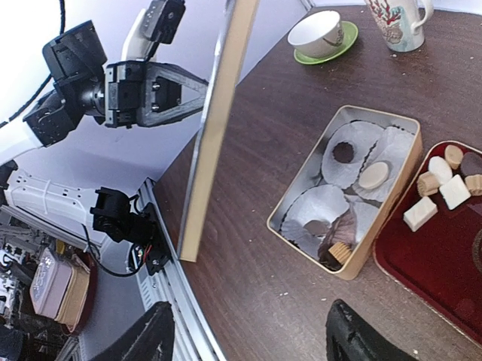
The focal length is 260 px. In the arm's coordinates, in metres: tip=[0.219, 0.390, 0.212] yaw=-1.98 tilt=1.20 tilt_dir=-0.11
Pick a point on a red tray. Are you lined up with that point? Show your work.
Red tray: pixel (431, 259)
Spot straight below the gripper: (363, 327)
Offset right in the image ≈ 0.085 m
Offset up in the image ≈ 0.048 m
Image right, in the arm's axes = (cos(yaw), sin(yaw)) = (cos(-1.98), sin(-1.98)) = (-0.398, -0.917)
Image up, in the arm's axes = (-sin(yaw), cos(yaw)) = (0.917, -0.398)
Move = offset right × image right + offset up × image up = 0.085 × (-0.398, -0.917) + 0.048 × (0.917, -0.398) = (0.010, -0.097) m
Goal = tip + move = (0.219, 0.390) + (0.010, -0.097) = (0.229, 0.293) m
Distance to move = √(0.010² + (-0.097)²) = 0.098 m
Lined up (within 0.02 m)? 0.098 ≥ 0.02, so no
